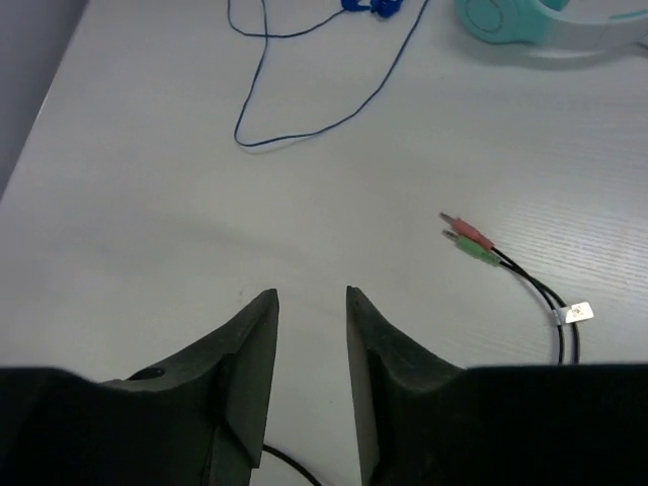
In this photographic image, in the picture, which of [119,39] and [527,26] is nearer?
[527,26]

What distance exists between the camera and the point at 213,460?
0.207 feet

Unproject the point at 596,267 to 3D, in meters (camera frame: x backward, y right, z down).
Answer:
(-0.270, 0.185, 0.015)

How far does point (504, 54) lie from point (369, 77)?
11.7 cm

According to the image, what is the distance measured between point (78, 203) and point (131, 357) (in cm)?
21.0

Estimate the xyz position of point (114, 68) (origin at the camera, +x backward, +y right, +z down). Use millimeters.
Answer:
(-514, -274, -231)

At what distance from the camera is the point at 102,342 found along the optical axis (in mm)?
414

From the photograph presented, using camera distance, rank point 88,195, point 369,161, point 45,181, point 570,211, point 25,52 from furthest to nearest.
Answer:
point 25,52, point 45,181, point 88,195, point 369,161, point 570,211

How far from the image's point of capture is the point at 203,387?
6.7 cm

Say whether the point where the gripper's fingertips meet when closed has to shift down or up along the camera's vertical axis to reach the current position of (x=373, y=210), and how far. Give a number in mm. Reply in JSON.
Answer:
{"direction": "up", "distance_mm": 50}

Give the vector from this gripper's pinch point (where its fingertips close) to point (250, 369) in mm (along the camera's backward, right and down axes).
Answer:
(58, -12, 9)

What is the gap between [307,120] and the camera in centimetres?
38.6

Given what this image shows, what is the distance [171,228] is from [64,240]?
0.16 metres

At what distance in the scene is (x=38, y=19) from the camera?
59.4 cm

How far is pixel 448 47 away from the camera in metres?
0.35

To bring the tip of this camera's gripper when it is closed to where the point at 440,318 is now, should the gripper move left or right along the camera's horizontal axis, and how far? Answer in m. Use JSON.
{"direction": "right", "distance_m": 0.091}

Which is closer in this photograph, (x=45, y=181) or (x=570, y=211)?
(x=570, y=211)

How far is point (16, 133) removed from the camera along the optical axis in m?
0.60

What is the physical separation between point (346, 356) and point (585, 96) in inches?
10.65

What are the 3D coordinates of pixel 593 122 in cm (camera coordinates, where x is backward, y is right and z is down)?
(-29.3, 19.8, -9.2)

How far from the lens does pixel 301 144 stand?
0.38 metres

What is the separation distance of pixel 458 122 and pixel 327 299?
183mm

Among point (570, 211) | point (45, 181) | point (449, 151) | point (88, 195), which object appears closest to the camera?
point (570, 211)

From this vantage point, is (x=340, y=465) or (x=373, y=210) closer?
(x=340, y=465)

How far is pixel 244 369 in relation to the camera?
0.09m

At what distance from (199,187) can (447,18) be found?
0.29m

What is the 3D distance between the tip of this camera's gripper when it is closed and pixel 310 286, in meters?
0.20
